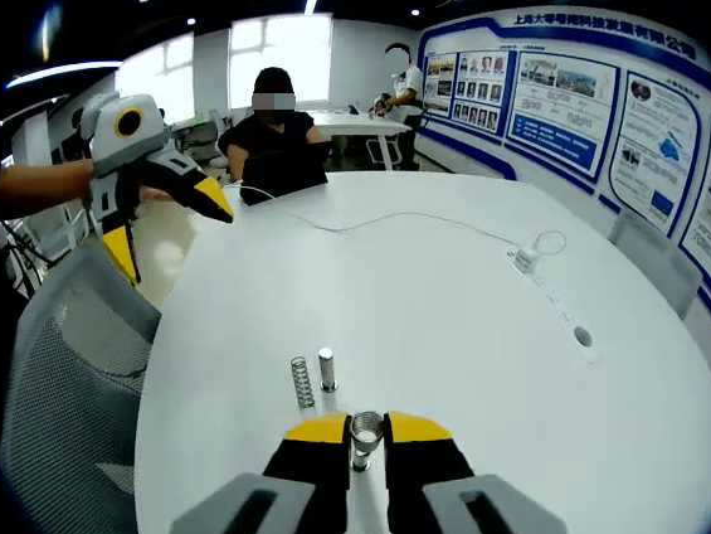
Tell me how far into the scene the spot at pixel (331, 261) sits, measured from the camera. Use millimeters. 400 mm
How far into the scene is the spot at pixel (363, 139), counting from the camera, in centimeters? 230.0 cm
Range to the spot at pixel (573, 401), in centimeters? 20.3 cm
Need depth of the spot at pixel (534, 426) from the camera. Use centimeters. 18.9 cm
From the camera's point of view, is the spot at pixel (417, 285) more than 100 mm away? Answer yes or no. yes
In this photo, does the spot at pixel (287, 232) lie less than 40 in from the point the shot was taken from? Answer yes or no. yes
